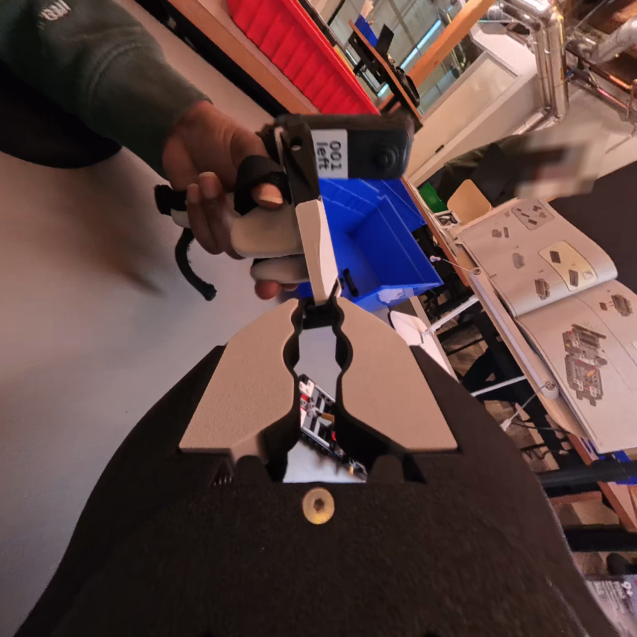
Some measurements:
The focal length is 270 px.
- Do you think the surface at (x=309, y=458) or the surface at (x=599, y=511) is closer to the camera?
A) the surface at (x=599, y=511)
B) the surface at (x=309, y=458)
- B)
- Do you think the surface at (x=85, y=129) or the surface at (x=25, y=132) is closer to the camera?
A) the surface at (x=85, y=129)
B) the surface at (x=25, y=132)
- B)
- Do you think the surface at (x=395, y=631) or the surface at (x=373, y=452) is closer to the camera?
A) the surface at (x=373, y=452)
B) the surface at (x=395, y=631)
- B)
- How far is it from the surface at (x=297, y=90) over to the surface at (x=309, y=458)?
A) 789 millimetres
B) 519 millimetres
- A)
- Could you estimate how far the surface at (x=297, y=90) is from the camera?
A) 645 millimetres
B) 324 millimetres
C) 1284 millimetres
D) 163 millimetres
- A)
